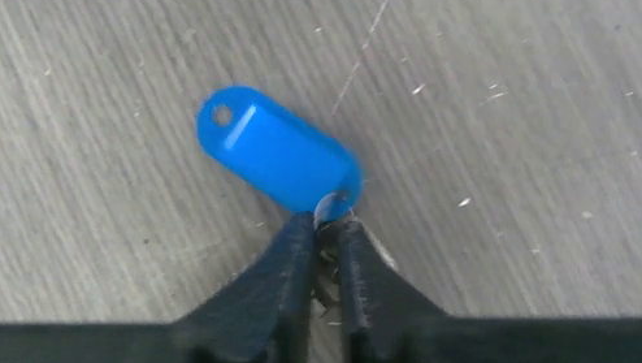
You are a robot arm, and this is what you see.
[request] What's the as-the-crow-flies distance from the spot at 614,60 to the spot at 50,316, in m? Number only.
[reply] 0.176
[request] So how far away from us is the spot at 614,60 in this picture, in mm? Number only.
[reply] 165
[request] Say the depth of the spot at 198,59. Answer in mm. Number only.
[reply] 156
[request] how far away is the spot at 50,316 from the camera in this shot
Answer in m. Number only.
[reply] 0.151
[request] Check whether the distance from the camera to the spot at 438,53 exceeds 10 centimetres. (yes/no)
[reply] Yes.
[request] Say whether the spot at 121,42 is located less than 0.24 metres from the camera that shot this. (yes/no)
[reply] Yes.
